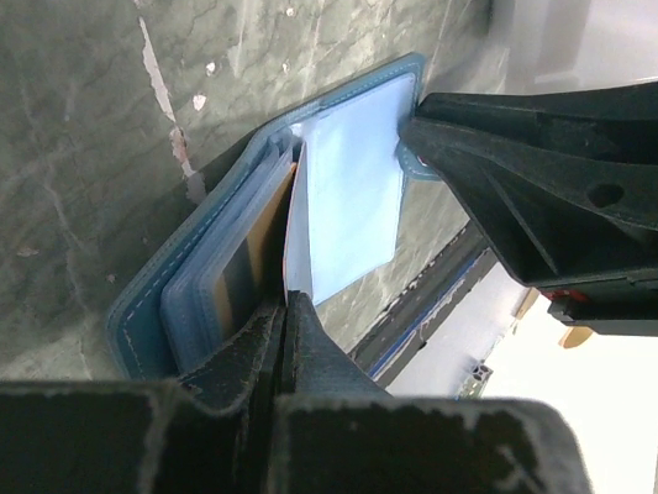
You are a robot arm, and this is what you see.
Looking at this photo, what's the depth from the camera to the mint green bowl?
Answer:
No mint green bowl in this image
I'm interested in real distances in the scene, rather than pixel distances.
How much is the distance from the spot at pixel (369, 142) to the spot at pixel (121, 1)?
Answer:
Around 0.107 m
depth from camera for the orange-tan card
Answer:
Around 0.136 m
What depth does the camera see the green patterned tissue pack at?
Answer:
Not in the image
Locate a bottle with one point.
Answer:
Not in the image
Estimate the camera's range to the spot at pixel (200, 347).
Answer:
Around 0.116 m
